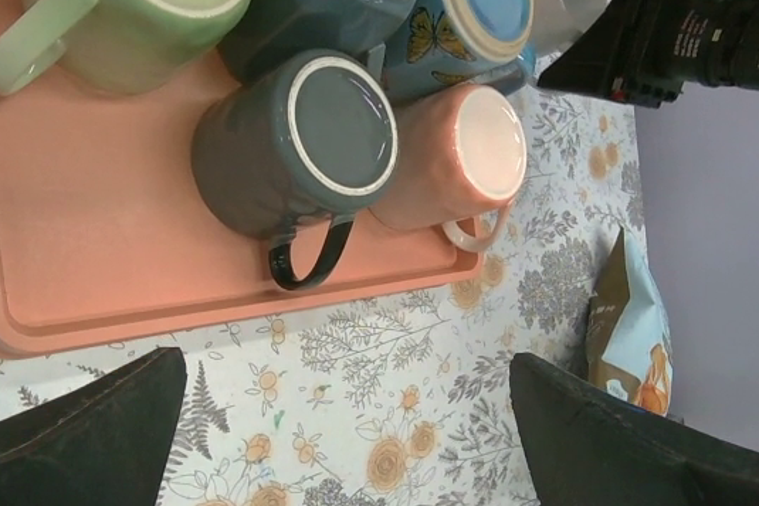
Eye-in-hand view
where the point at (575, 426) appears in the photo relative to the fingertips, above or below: below
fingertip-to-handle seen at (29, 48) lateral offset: left by 130 mm
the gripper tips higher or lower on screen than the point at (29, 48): lower
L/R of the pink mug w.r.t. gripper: right
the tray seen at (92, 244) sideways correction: left by 133 mm
